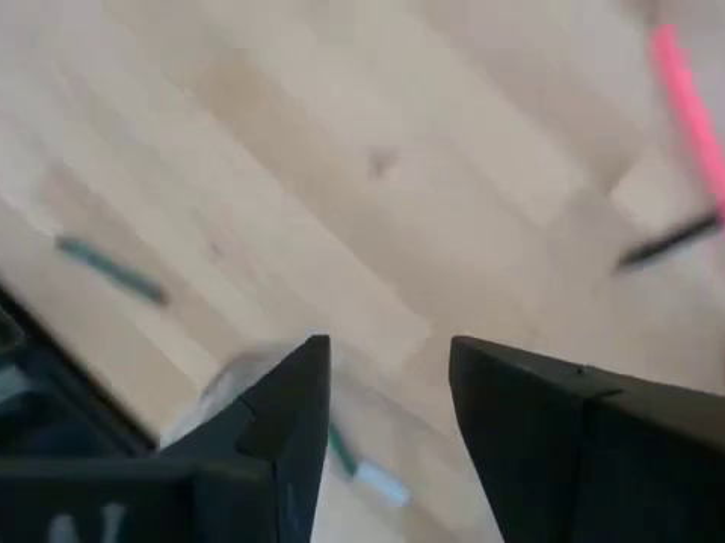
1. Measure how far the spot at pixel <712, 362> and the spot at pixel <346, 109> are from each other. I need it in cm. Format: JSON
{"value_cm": 29.3}
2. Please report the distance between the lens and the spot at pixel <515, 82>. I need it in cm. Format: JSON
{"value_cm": 31.7}
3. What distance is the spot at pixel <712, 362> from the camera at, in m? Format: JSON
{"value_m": 0.320}
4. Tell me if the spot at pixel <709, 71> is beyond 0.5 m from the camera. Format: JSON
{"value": false}
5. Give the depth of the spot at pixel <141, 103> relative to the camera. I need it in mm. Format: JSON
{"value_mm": 329}
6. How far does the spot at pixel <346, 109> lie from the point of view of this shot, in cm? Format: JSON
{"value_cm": 32.3}
